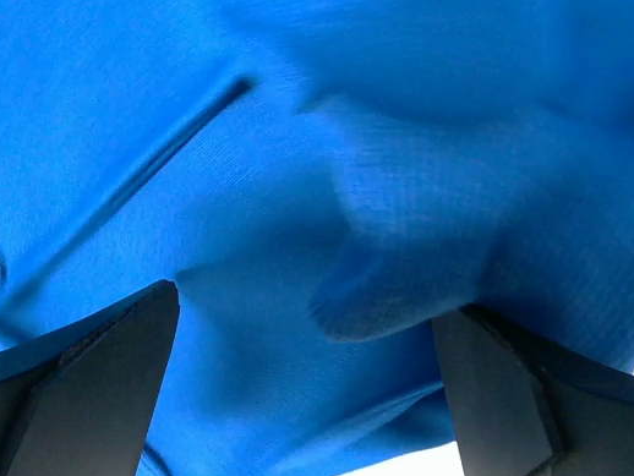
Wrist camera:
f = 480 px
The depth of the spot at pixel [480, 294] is 12 centimeters.
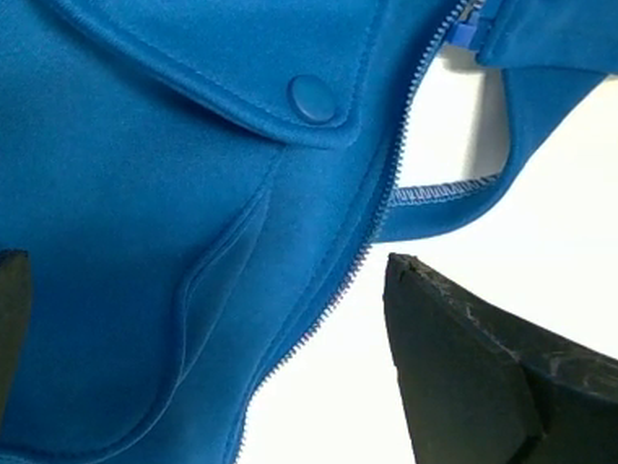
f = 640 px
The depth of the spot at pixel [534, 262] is 31 centimeters.
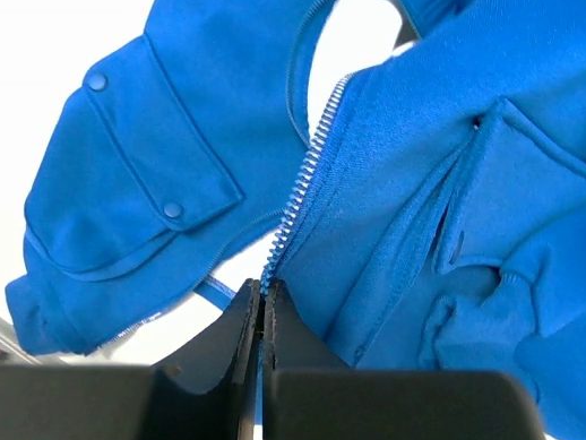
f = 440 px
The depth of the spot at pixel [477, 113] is 18 centimeters.
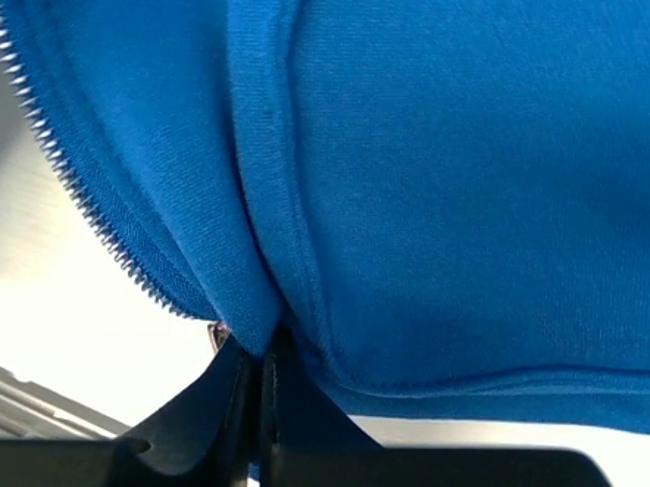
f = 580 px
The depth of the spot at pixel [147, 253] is 14 centimeters.
